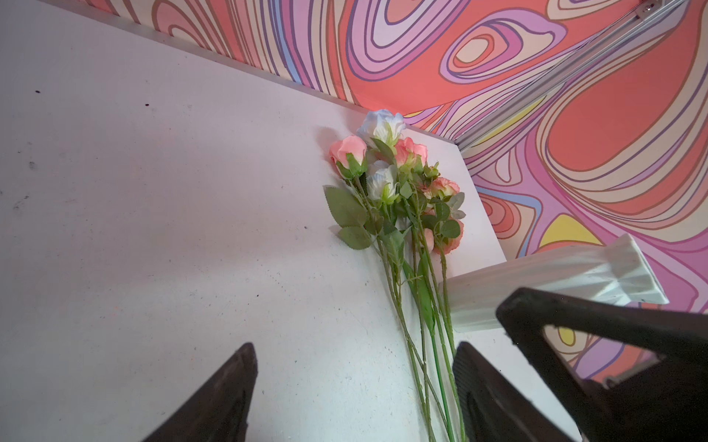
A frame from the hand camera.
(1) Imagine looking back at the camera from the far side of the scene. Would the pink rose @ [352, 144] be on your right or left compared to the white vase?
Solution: Right.
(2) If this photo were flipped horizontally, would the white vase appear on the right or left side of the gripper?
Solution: Left.
